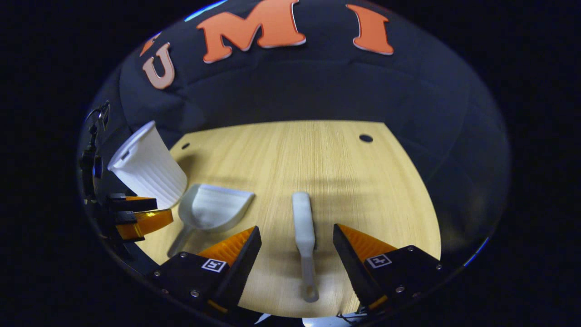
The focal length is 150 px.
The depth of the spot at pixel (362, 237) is 9.8 cm.
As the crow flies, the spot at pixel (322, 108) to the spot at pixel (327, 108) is 1.5 cm.
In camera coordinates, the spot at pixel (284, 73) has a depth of 33.1 cm.
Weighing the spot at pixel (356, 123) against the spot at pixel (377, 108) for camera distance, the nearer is the spot at pixel (377, 108).
